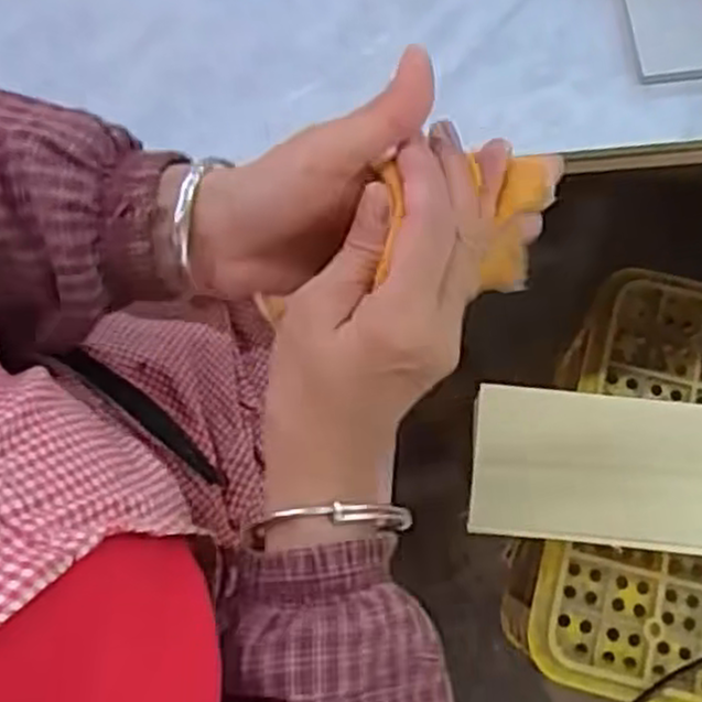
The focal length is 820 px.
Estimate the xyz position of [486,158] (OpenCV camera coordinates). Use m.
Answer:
(0.057, -0.081, 0.335)

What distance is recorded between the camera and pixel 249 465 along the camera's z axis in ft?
1.507

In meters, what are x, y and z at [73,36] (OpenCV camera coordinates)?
(-0.163, -0.187, 0.499)

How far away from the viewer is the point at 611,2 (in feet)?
1.532

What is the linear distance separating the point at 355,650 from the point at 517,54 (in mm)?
342

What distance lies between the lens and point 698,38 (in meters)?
0.450

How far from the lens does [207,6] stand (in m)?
0.494

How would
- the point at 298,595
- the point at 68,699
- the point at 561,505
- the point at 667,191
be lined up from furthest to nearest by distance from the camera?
the point at 667,191 → the point at 561,505 → the point at 298,595 → the point at 68,699

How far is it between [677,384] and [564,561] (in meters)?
0.206

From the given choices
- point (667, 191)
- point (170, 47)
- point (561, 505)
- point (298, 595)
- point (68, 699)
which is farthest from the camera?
point (667, 191)

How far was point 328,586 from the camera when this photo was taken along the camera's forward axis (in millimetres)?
313

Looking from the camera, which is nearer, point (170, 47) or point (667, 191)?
point (170, 47)

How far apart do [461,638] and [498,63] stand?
0.796 meters

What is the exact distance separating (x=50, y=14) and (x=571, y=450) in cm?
52.0

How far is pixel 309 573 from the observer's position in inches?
12.31

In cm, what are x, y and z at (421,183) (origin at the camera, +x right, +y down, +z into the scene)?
(2.7, -6.4, 30.9)

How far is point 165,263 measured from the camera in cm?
34.9

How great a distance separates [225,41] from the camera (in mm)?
488

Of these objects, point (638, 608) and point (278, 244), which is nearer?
point (278, 244)

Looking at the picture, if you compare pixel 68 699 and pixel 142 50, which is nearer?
pixel 68 699

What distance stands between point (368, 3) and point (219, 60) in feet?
0.314

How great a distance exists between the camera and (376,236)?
12.42 inches

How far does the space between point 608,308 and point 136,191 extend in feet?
1.960
